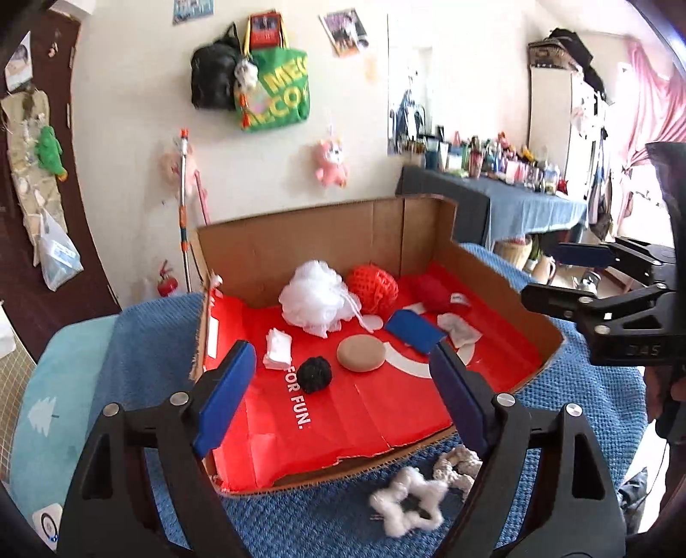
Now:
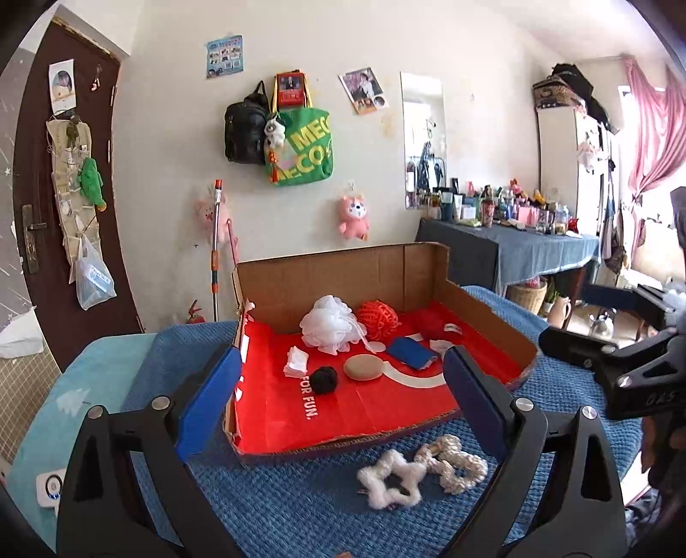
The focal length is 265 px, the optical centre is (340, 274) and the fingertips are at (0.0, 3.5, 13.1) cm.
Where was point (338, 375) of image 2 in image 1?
[332, 366]
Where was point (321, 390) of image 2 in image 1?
[312, 389]
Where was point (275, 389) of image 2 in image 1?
[255, 388]
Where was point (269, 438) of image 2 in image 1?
[256, 461]
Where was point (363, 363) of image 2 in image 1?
[360, 349]
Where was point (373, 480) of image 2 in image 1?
[388, 506]
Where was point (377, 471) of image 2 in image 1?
[392, 495]
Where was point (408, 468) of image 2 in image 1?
[428, 488]
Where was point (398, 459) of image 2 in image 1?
[415, 478]
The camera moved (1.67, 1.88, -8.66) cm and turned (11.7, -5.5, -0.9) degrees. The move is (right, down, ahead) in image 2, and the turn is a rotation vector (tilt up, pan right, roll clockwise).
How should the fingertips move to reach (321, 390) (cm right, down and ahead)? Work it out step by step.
Same point in image 1: (312, 389)
Lens distortion: small
Corrected for the turn = (312, 389) rotated by (-11.7, 5.5, 0.9) degrees = (333, 459)
Parallax in y = 459 - 390 = 69 px
Pixels from centre = 459 - 274 = 185 px
Depth = (focal length × move down - pixels from centre × move ahead) / parallax = (265 × 1.88 - 185 × (-8.66)) / 69 = (498.2 - (-1602.1)) / 69 = 2100.3 / 69 = 30.4 cm
Right of the camera ≈ -2.4 cm
Down from the camera ≈ 14.2 cm
Offset = (right, down, depth) - fingertips = (-2.4, 14.2, 30.4) - (0.0, 3.5, 13.1) = (-2.4, 10.7, 17.3) cm
Between the fingers? no
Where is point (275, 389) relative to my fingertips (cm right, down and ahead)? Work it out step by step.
Same point in image 1: (255, 388)
Lens distortion: large, but it has little effect on this depth
Corrected for the turn = (255, 388) rotated by (-11.7, 5.5, 0.9) degrees = (272, 454)
Parallax in y = 454 - 389 = 65 px
Pixels from centre = 454 - 274 = 180 px
Depth = (focal length × move down - pixels from centre × move ahead) / parallax = (265 × 1.88 - 180 × (-8.66)) / 65 = (498.2 - (-1558.8)) / 65 = 2057 / 65 = 31.6 cm
Right of the camera ≈ -8.5 cm
Down from the camera ≈ 15.1 cm
Offset = (right, down, depth) - fingertips = (-8.5, 15.1, 31.6) - (0.0, 3.5, 13.1) = (-8.5, 11.6, 18.5) cm
Between the fingers? no
